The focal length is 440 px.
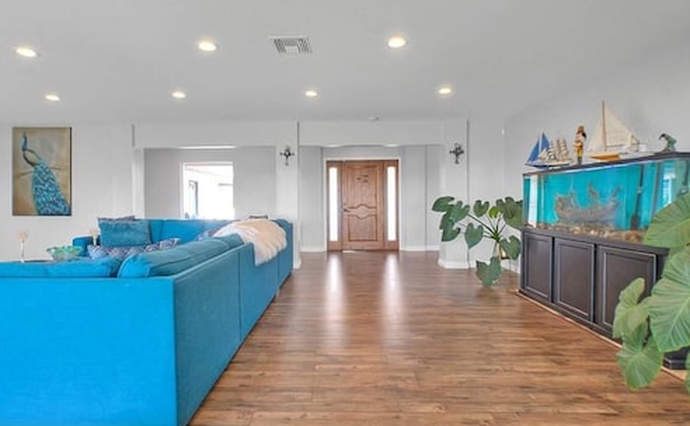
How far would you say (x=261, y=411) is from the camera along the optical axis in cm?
216

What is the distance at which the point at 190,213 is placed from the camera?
363 inches

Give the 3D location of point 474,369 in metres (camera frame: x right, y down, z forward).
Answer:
(0.80, 0.97, 2.75)

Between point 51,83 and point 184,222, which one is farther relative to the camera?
point 184,222

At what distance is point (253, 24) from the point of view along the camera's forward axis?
10.2 ft

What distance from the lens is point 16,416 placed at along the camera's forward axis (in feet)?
5.84

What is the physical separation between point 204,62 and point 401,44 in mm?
1760

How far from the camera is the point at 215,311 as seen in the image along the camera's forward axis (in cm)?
239

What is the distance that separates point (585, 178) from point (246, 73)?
3196 millimetres

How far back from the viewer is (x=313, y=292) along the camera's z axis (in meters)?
5.09

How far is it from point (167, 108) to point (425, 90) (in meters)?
3.37

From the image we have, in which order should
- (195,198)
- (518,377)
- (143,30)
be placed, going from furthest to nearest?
(195,198) → (143,30) → (518,377)

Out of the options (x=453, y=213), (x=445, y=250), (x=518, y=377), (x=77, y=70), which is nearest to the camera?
(x=518, y=377)

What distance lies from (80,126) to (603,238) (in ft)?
23.8

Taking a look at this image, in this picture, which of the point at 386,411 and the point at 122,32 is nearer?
the point at 386,411

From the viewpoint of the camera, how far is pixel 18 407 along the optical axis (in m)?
1.78

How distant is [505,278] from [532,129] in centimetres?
200

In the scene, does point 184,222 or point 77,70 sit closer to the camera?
point 77,70

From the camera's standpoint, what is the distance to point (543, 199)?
4.54 meters

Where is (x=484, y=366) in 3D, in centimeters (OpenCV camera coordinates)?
(87, 97, 280)

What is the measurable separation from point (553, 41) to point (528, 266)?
2.28 meters

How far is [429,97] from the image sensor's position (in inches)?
212

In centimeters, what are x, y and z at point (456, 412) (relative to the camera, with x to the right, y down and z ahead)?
(55, 99, 217)
